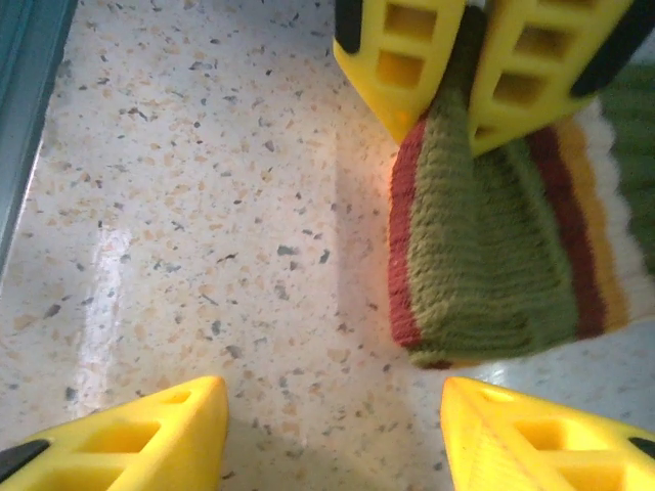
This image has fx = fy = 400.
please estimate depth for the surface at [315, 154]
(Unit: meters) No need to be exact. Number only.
0.12
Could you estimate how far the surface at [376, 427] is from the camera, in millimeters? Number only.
101
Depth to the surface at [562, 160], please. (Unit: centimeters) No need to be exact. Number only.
12
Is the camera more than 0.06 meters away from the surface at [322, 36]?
Yes.
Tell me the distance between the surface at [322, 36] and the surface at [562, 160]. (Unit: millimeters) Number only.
85
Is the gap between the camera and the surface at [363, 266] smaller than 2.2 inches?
No.
